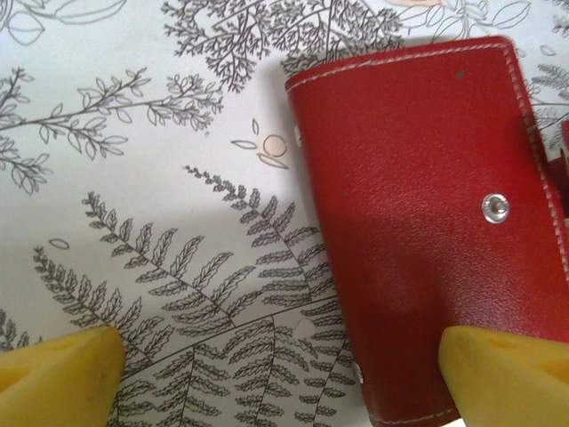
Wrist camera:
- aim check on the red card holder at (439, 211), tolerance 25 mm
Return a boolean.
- False
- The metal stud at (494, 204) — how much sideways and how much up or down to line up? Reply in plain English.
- Adjust 60 mm right and 30 mm up.
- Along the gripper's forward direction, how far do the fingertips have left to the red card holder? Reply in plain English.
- Approx. 20 mm.
